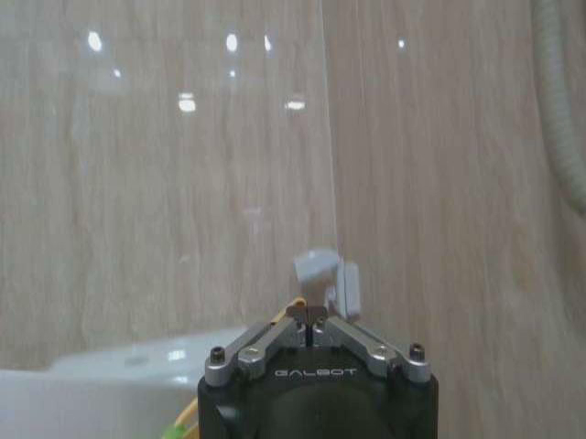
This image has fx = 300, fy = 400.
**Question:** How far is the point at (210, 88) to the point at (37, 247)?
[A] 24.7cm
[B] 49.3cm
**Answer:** B

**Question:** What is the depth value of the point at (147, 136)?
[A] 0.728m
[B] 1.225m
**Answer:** A

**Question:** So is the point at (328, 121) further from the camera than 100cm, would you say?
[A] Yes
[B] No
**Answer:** B

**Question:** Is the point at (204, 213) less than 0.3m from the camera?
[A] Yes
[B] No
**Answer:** B

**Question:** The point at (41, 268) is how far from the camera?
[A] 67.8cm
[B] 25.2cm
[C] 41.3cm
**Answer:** A

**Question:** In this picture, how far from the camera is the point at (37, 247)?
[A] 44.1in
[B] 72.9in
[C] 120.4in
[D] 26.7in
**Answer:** D

